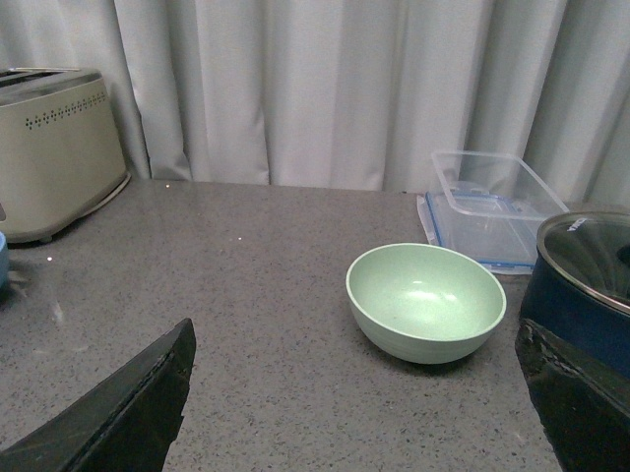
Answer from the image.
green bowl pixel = (x=425, y=302)
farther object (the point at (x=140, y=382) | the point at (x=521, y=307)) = The point at (x=521, y=307).
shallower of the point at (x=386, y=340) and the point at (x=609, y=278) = The point at (x=386, y=340).
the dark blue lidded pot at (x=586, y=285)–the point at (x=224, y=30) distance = 0.533 m.
